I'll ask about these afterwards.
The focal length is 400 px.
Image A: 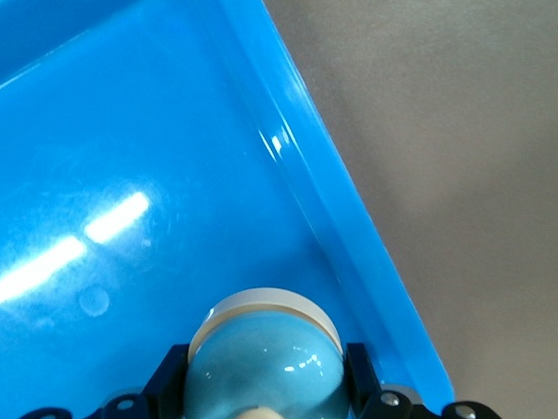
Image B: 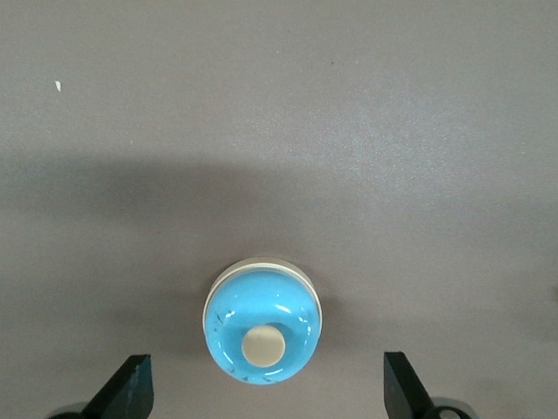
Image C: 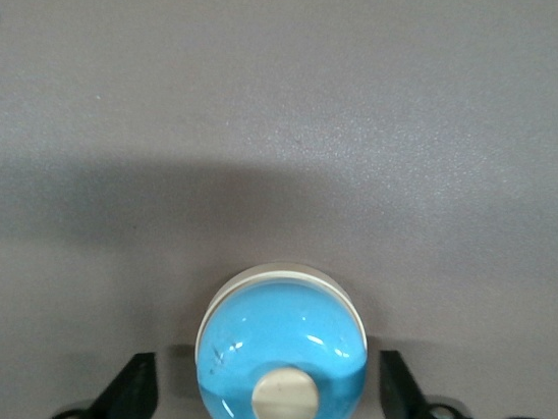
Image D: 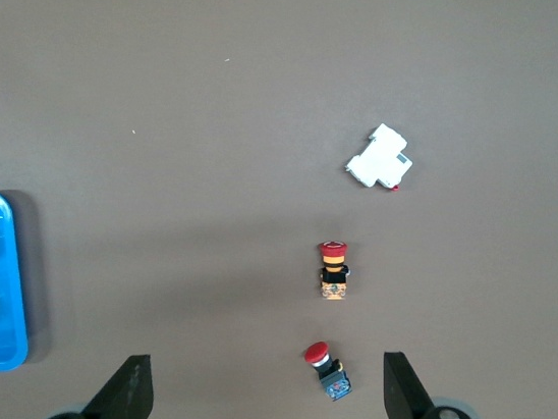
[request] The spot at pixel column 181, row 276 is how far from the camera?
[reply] 585 millimeters
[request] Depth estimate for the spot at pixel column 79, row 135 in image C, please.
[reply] 149 millimeters
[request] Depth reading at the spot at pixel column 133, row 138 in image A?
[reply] 185 millimeters
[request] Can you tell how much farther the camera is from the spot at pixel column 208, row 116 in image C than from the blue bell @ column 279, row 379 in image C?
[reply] 36 millimeters
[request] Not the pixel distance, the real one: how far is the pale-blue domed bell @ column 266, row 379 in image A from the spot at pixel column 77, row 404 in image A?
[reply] 142 millimeters
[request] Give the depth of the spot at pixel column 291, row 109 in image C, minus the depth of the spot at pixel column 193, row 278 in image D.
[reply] -436 millimeters
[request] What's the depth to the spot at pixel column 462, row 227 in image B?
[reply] 216 millimeters
